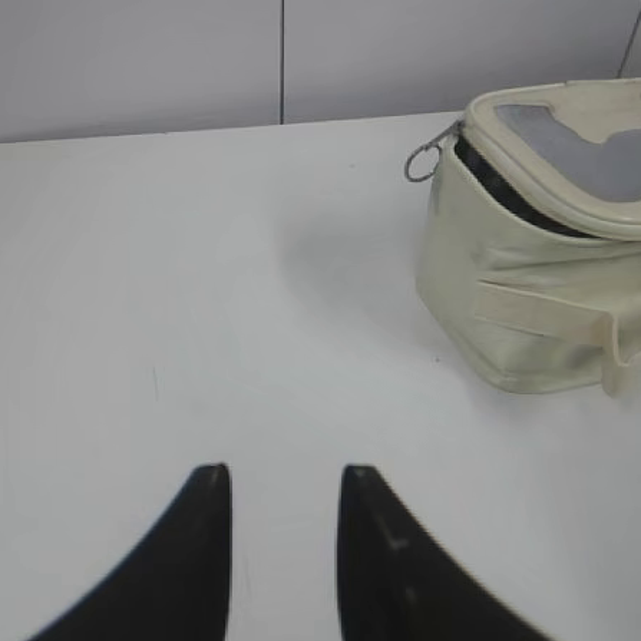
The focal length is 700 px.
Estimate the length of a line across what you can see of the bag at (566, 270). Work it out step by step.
Physical span ≈ 19.3 cm
Edge pixels: (566, 82), (566, 389)
Apparent span = 389 − 82 = 307 px
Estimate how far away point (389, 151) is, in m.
0.68
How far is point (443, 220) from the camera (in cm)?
45.8
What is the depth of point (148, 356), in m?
0.48
